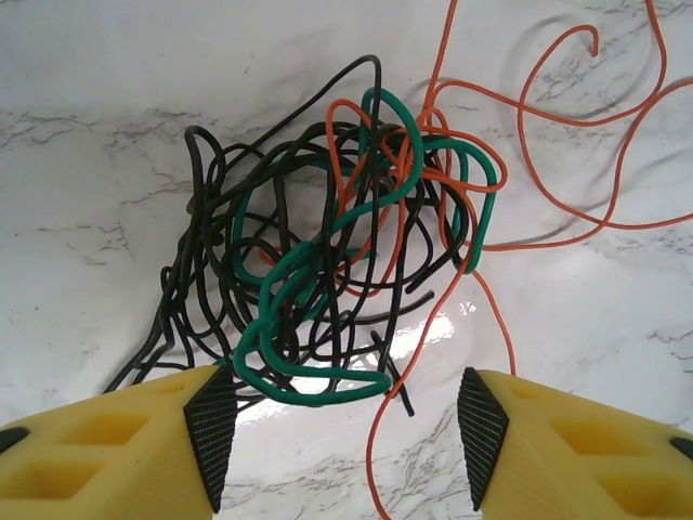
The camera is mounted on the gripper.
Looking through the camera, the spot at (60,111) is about 13.8 centimeters away.
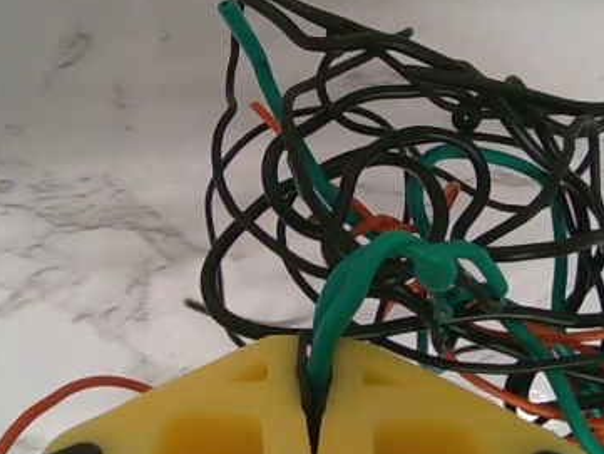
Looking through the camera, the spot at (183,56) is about 19.1 centimeters away.
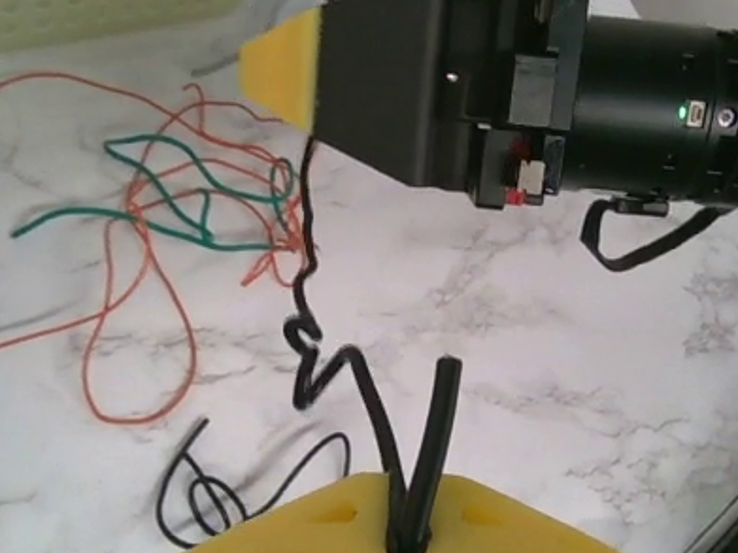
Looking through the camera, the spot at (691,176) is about 20.8 centimeters away.
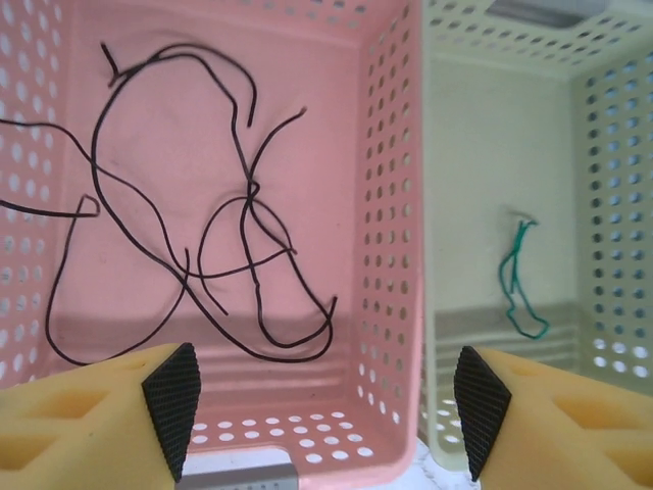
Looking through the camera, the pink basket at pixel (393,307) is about 23.9 centimeters away.
